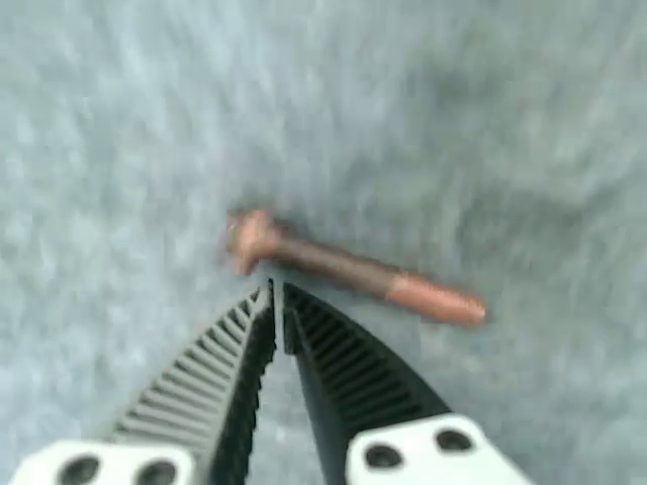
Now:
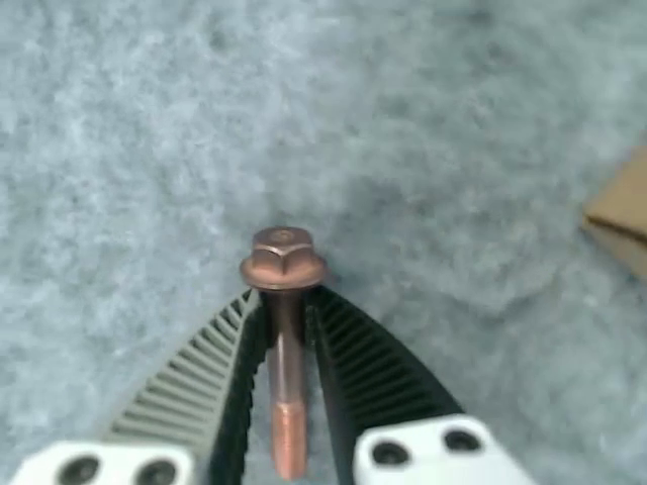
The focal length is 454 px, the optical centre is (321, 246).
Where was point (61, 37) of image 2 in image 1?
out of view
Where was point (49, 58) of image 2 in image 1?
out of view
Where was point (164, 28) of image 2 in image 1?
out of view
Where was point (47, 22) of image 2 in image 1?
out of view
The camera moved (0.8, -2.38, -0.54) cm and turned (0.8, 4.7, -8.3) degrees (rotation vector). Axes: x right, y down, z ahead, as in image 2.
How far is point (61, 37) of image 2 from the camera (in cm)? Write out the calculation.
Match in image 1: out of view, so can't triangulate
Depth by eye: about 10.3 cm
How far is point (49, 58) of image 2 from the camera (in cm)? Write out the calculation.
Match in image 1: out of view, so can't triangulate
Depth by eye: about 10.4 cm
